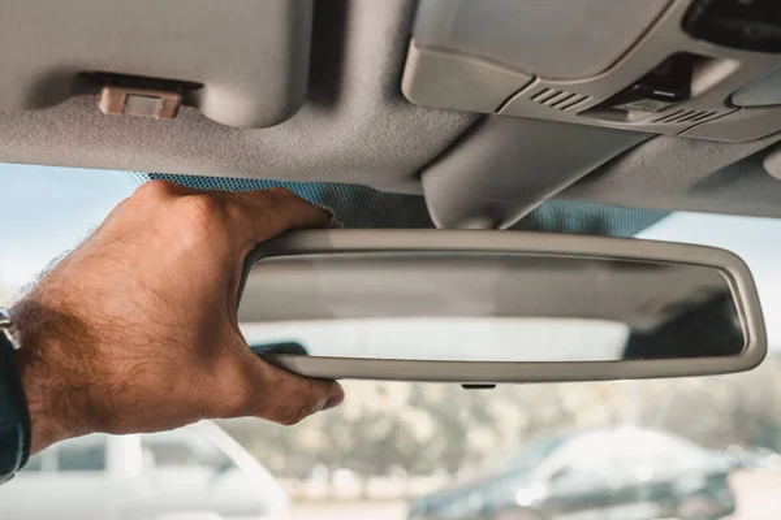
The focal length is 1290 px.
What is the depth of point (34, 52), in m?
0.48
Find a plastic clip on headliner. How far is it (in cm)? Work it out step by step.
Position in the image: (138, 102)
Edge pixels: (98, 99), (180, 105)
Size in the image = sqrt((180 - 98)**2 + (105 - 99)**2) = 82 px
True size ~ 3.3 cm
Distance = focal length * true size / size in the image = 1290 * 3.3 / 82 = 51.9 cm
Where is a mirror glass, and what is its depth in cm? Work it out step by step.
Position in the image: (488, 307)
Edge pixels: (242, 303), (738, 315)
Size in the image = sqrt((738 - 242)**2 + (315 - 303)**2) = 496 px
True size ~ 23.6 cm
Distance = focal length * true size / size in the image = 1290 * 23.6 / 496 = 61.4 cm
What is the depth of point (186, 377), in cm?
53.3
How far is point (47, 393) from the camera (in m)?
0.51
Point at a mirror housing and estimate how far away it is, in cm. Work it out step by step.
Position in the image: (531, 291)
Edge pixels: (242, 287), (758, 311)
Size in the image = sqrt((758 - 242)**2 + (311 - 287)**2) = 517 px
True size ~ 23.9 cm
Distance = focal length * true size / size in the image = 1290 * 23.9 / 517 = 59.6 cm
